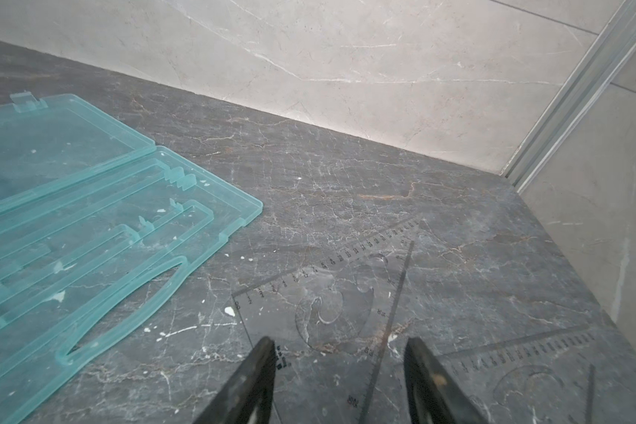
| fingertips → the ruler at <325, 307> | 11.6cm |
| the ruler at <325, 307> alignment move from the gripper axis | 1.6cm left / 7.5cm down |
